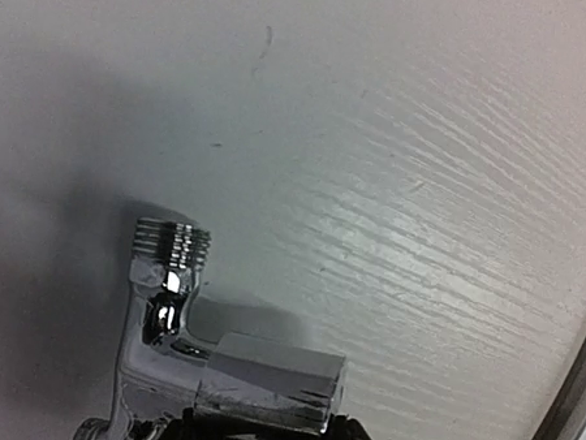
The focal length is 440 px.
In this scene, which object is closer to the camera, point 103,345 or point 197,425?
point 197,425

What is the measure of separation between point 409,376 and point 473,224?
52mm

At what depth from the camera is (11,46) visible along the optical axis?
0.380 feet

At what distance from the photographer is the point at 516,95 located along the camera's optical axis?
0.436ft

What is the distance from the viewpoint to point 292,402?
3.35 inches

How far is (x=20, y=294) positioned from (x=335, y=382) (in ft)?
0.327

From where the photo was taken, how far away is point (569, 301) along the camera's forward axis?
0.139 metres

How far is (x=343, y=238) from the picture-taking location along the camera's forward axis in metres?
0.129

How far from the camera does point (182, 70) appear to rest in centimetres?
12.2

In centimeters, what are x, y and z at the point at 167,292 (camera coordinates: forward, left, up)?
(10.5, 3.1, -1.8)

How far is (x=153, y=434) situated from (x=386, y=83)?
0.119 metres

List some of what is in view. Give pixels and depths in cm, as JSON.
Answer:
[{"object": "silver faucet", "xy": [189, 343], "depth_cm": 10.4}]

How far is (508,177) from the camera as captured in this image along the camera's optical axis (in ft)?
0.438

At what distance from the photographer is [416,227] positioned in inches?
5.15

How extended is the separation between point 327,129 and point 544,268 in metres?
0.089

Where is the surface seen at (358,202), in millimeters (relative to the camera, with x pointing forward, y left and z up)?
(129, -19, 5)

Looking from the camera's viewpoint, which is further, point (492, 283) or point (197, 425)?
point (492, 283)

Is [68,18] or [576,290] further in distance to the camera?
[576,290]
